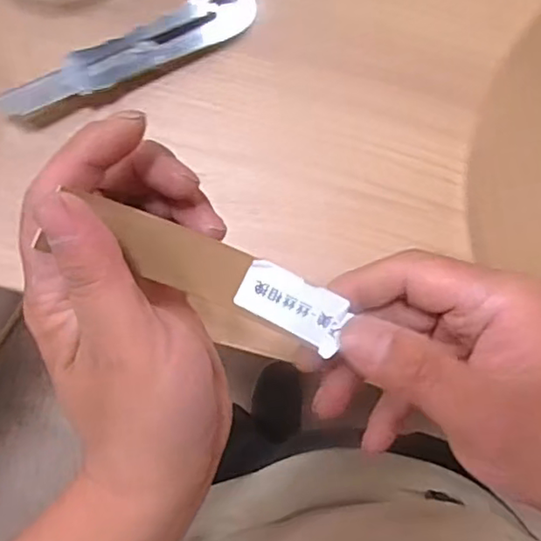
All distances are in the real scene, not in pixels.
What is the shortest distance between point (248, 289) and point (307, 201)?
0.175 m

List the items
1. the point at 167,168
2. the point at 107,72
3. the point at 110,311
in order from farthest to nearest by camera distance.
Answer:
the point at 107,72, the point at 167,168, the point at 110,311

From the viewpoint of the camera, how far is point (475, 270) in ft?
0.728

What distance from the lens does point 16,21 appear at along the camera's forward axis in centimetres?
38.6

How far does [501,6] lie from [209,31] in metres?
0.175

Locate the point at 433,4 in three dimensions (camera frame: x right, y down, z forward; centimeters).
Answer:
(9.8, -16.0, 39.6)

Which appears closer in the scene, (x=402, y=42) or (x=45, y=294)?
(x=45, y=294)

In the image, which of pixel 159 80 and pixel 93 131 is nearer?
pixel 93 131

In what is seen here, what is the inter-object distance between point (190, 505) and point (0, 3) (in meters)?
0.330

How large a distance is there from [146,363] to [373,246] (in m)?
0.224

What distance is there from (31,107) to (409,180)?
232 millimetres

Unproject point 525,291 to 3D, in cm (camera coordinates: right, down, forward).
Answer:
(8.6, 0.8, 21.5)

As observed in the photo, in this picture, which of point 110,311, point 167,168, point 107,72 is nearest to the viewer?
point 110,311

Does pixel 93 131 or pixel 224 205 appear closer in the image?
pixel 93 131

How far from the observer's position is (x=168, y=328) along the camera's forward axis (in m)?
0.204

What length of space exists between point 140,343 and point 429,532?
183 millimetres

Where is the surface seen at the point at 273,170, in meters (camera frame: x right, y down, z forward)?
(0.001, -0.061, 0.390)

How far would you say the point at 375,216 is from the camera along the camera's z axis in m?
0.390

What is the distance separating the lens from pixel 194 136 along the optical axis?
1.268ft

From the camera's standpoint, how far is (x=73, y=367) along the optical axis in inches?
7.74

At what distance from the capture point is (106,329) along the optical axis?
0.191m

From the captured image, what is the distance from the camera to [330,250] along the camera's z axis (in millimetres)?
388

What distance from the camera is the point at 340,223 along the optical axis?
39.0cm
